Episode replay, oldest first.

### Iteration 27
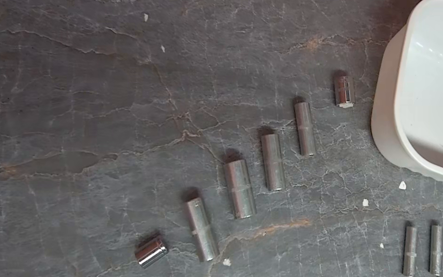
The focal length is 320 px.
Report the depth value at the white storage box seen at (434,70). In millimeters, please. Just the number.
320
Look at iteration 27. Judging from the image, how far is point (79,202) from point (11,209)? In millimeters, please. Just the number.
42

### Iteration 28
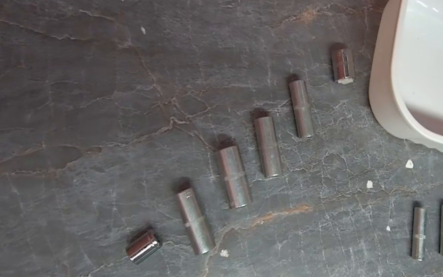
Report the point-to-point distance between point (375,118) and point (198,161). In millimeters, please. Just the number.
169
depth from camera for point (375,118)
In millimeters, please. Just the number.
284
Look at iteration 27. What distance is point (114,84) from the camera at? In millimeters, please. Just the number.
296
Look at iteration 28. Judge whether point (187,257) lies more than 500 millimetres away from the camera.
no
